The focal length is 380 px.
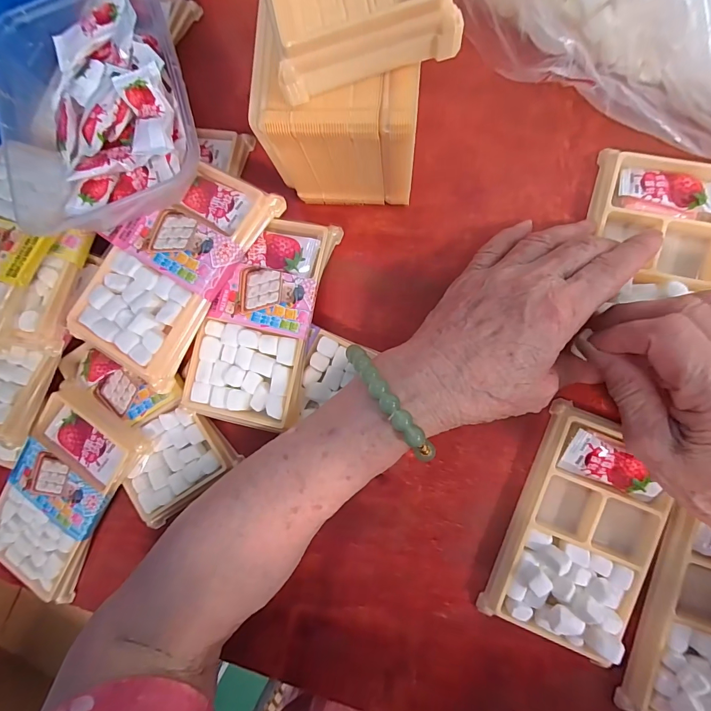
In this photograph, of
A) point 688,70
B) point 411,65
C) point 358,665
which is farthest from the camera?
point 358,665

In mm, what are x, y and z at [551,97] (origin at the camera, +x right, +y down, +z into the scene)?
(127, -167, 246)

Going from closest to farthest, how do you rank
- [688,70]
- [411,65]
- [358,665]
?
[411,65] < [688,70] < [358,665]

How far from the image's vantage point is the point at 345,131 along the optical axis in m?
0.178

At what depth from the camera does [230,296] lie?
23.6cm

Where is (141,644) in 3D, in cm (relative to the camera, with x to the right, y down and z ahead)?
(-10.6, 14.3, 18.7)

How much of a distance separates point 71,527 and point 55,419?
0.234 feet

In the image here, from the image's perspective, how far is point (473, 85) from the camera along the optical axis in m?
0.253

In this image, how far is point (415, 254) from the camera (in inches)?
9.83

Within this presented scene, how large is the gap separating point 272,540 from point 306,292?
138 millimetres

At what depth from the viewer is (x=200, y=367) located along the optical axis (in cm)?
23.8

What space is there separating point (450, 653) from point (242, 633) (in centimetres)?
13.3

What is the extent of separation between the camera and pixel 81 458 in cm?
24.2

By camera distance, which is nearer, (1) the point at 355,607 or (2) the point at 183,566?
(2) the point at 183,566

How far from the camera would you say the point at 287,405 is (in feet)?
0.752

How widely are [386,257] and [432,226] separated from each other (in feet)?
0.121

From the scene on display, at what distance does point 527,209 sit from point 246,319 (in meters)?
0.193

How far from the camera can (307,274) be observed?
23.5 centimetres

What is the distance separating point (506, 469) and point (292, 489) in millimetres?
136

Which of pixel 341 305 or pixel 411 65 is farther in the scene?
pixel 341 305

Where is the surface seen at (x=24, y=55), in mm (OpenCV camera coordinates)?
(-213, -193, 244)

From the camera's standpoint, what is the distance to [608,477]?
222 millimetres

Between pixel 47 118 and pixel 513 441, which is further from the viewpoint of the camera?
pixel 47 118
